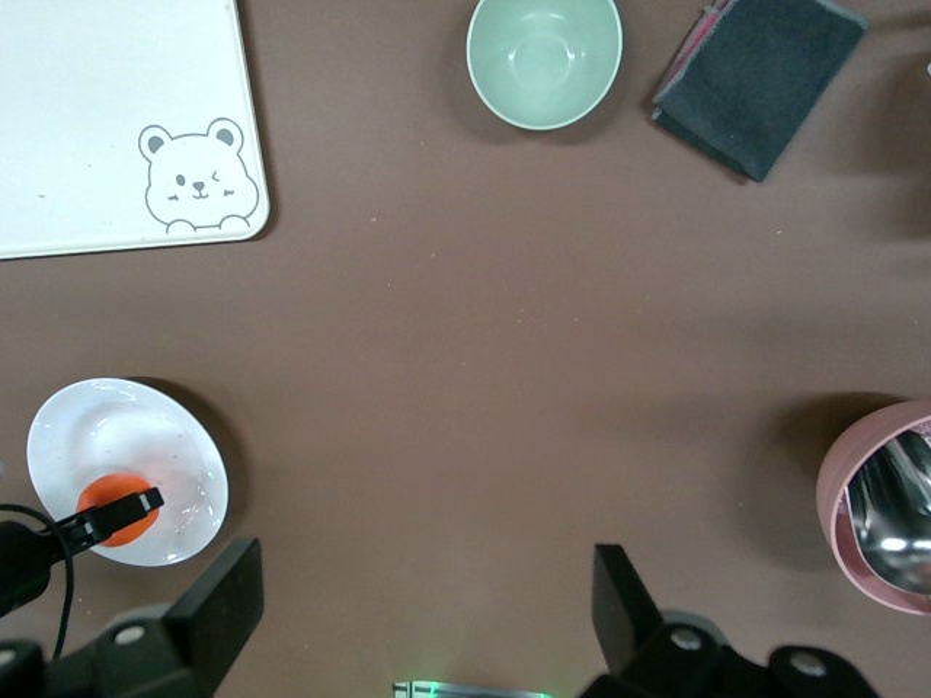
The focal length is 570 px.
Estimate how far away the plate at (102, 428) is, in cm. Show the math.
Actual size ≈ 22.4 cm
Edges: (46, 403), (211, 539)
Size in pixels = √((211 - 46)² + (539 - 403)²) = 214 px
Depth = focal length · actual size / size in pixels = 570 · 22.4 / 214 = 59.7 cm
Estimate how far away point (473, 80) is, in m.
0.457
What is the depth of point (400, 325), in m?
0.563
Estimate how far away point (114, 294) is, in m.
0.582
